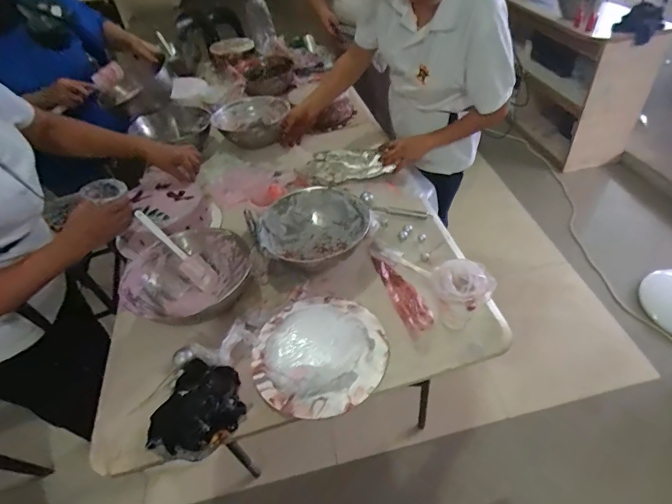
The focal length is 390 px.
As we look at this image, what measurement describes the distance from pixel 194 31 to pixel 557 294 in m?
2.221

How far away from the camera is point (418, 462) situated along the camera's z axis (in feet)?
4.266

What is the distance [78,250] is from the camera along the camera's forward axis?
81.0 centimetres

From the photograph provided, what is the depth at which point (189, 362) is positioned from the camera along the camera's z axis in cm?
73.9

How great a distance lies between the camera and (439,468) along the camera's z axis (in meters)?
1.290

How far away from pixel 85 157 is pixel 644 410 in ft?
6.255

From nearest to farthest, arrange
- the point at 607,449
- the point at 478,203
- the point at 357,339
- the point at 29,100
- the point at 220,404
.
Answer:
the point at 220,404 < the point at 357,339 < the point at 29,100 < the point at 607,449 < the point at 478,203

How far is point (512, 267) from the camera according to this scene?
5.333 feet

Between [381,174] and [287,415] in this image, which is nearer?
[287,415]

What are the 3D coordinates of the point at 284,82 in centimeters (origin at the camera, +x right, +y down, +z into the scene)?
(-19.2, -66.2, 156.6)

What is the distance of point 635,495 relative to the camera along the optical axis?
110.9cm

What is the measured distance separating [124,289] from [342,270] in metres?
0.426

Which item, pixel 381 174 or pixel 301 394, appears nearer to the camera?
pixel 301 394

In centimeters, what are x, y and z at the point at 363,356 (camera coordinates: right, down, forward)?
(5.3, 19.2, 72.0)

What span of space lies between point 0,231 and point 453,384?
1276 mm

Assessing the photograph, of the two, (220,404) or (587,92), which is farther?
(587,92)

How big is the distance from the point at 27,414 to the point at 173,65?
1531mm

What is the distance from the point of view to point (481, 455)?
1.295 m

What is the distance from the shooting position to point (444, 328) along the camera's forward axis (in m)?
0.724

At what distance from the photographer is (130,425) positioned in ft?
2.281

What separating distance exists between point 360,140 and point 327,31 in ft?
2.205

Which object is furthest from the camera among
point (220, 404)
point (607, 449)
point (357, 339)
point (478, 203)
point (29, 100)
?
point (478, 203)

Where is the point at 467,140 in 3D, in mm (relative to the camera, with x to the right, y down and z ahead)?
(376, -317, 1086)
